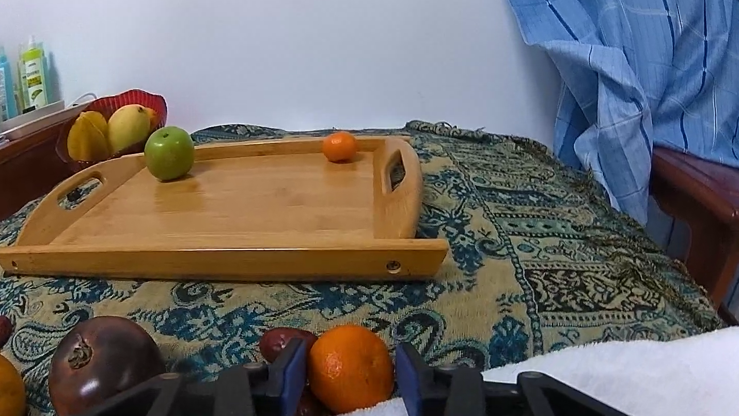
Q: how wide would u say the small tangerine is
A. 101 millimetres B. 39 millimetres C. 24 millimetres D. 63 millimetres
A: B
Q: Need the farther of the bright mandarin and the small tangerine from the camera.
A. the bright mandarin B. the small tangerine
A: B
Q: Any idea how far the patterned cloth @ (509,256) is from the green apple @ (168,153)?
A. 346 millimetres B. 213 millimetres
A: A
Q: Please compute the straight-line distance between the small tangerine @ (339,147) and the wooden tray @ (220,256).
A. 141 millimetres B. 213 millimetres
A: B
Q: Distance of the wooden tray from the lens?
A. 88 millimetres B. 228 millimetres C. 55 millimetres D. 142 millimetres
A: B
Q: What's the distance to the green apple from the camera position?
A. 370 millimetres B. 198 millimetres
A: A
Q: How far is the bright mandarin @ (351,368) located from the white towel @ (586,369)?
A. 180 millimetres B. 66 millimetres C. 109 millimetres D. 296 millimetres
A: C
